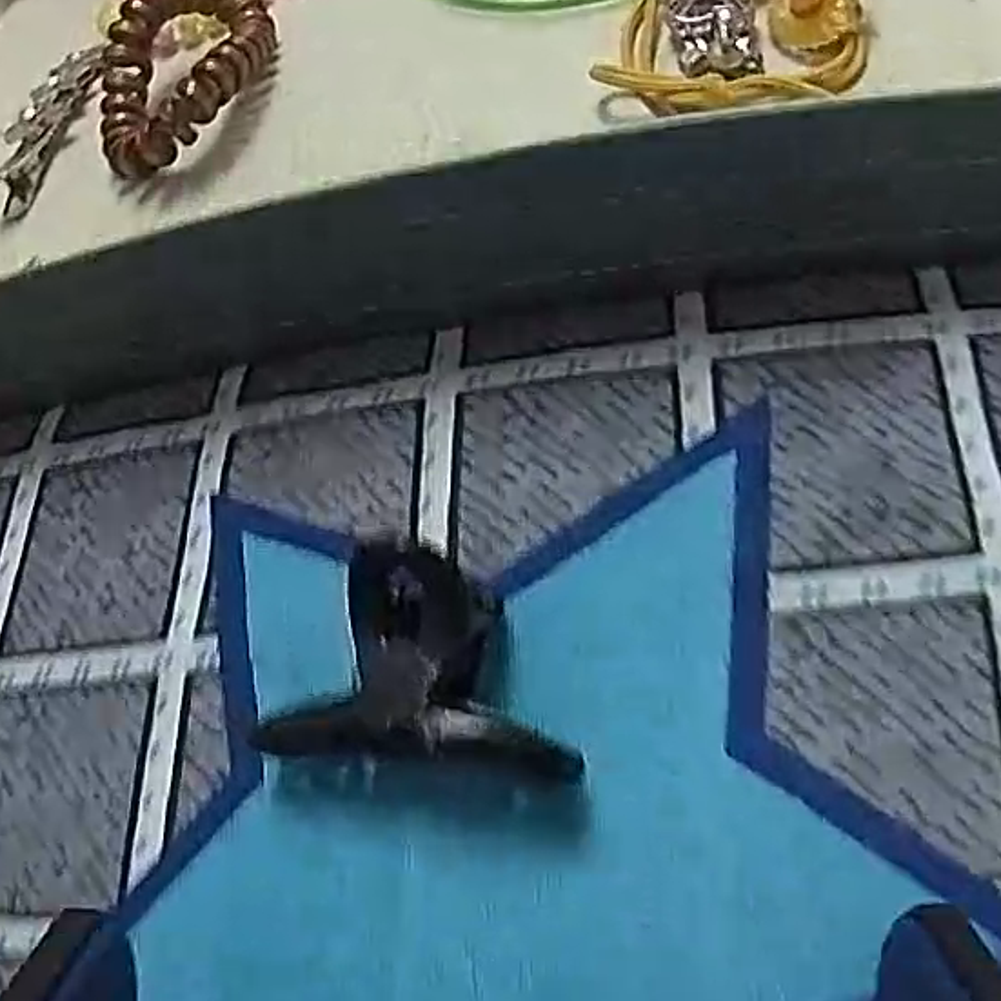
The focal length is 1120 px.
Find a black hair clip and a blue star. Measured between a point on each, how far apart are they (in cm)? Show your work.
Black hair clip: at (426, 625), depth ≈ 13.5 cm
Blue star: at (496, 978), depth ≈ 13.0 cm
Offset across the image ≈ 4.3 cm
Depth offset = 13.5 - 13.0 = 0.5 cm
Total distance = sqrt(offset across the image^2 + depth offset^2) = sqrt(4.3^2 + 0.5^2) = 4.3 cm
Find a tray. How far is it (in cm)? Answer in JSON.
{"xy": [416, 208], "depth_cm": 15.2}
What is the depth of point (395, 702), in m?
0.132
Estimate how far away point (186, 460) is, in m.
0.180
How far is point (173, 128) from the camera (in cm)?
20.2
